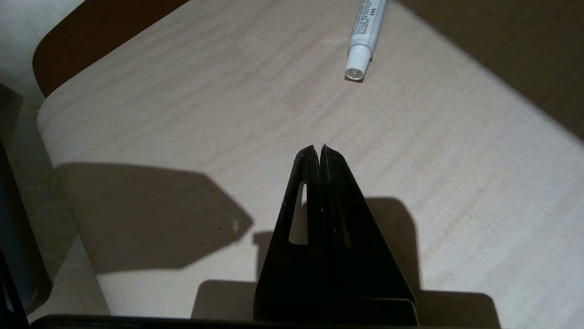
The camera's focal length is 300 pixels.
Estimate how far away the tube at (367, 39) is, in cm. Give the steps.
Real size ≈ 1.2 cm
Edges: (351, 35), (377, 42)
Size in the image = sqrt((377 - 351)^2 + (42 - 35)^2) = 27 px
Distance from the camera = focal length * real size / size in the image = 300 * 1.2 / 27 = 13.3 cm
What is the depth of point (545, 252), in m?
0.099
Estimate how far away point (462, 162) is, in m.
0.115
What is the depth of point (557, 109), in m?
0.117
